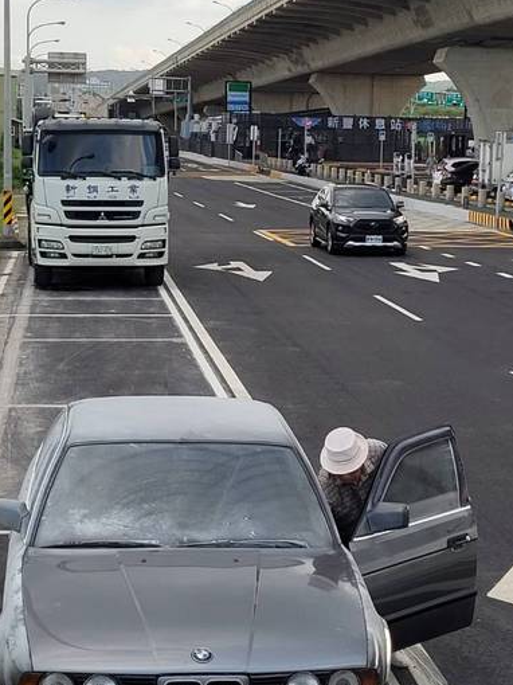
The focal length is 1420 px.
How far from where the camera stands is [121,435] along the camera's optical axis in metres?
7.34

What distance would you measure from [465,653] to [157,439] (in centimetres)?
227

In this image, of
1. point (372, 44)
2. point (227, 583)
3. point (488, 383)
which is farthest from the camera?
point (372, 44)

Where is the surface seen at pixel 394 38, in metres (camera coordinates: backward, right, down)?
(-67.09, 6.56, -14.50)

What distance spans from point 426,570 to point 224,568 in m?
1.11

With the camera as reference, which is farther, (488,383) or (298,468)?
(488,383)

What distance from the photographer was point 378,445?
7998mm

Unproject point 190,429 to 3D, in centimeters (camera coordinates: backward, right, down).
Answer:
(-743, -35, 45)

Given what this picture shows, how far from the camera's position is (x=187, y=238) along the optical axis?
38123mm

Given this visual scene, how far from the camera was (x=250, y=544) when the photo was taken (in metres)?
6.72

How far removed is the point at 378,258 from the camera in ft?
110

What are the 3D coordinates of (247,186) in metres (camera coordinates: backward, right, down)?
(-71.31, -0.44, -7.88)

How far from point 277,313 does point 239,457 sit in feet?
52.1

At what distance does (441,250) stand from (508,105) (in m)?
26.7

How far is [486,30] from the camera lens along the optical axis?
57.4 m

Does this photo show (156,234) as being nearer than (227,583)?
No

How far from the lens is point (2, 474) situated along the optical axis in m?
12.2

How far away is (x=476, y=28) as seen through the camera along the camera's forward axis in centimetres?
5658

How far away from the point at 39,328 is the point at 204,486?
14.4 metres

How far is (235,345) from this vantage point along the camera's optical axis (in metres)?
19.5

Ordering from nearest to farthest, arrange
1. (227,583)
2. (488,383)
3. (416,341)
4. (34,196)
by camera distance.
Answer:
(227,583), (488,383), (416,341), (34,196)

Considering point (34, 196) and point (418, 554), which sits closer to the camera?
point (418, 554)

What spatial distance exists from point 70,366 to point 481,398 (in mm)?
5199
